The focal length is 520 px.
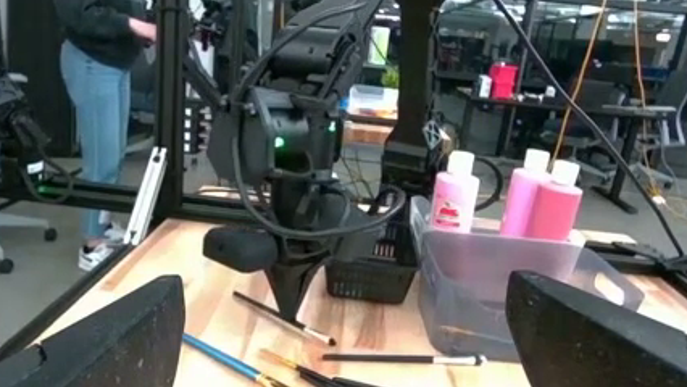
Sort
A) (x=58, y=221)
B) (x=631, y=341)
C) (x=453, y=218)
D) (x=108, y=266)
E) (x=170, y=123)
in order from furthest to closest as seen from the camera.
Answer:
(x=58, y=221) → (x=170, y=123) → (x=453, y=218) → (x=108, y=266) → (x=631, y=341)

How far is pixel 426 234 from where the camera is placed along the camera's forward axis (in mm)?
614

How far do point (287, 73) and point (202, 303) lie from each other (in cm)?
25.9

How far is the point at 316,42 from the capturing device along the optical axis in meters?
0.454

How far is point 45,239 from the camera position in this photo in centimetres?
260.9

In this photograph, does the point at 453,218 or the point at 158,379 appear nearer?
the point at 158,379

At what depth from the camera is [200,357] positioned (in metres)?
0.456

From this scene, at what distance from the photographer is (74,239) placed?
265.2 centimetres

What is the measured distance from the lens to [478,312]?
49.7cm

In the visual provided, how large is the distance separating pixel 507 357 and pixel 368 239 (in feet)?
0.598

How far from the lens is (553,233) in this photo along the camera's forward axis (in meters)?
0.639

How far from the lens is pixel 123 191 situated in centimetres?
80.4

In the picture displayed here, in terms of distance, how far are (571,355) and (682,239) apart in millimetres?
4253

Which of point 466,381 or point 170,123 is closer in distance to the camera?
point 466,381

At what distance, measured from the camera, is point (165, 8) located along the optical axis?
699 millimetres

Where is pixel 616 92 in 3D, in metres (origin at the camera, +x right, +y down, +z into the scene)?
(1.936, -0.712, 3.888)

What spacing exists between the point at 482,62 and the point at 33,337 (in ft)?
13.993

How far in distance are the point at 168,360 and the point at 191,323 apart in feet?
1.456

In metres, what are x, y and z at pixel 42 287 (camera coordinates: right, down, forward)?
(-1.282, 0.401, 2.144)

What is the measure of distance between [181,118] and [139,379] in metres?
0.705

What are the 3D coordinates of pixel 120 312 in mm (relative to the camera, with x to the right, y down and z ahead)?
(-37, 20, 85)

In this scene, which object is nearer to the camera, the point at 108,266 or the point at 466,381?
the point at 466,381

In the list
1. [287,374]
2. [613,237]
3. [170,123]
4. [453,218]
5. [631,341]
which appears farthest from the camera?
[613,237]
